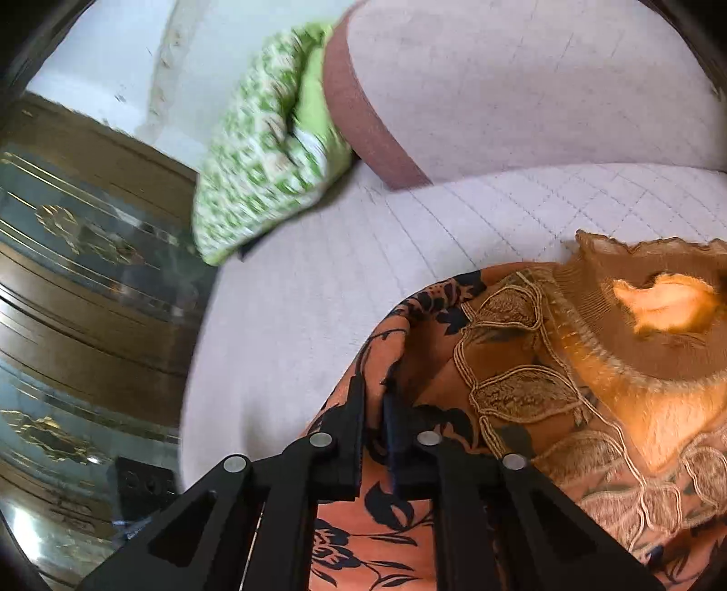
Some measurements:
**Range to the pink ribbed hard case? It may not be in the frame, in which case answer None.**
None

**Need depth of the quilted sofa seat at (x=409, y=255) from the camera. It may not be in the frame, in which case answer None.**
26.5 centimetres

**Give a pixel on a green patterned cushion, and its distance along the optical axis in cm. It may not be in the frame, in which case answer None.**
(x=264, y=150), 29.5 centimetres

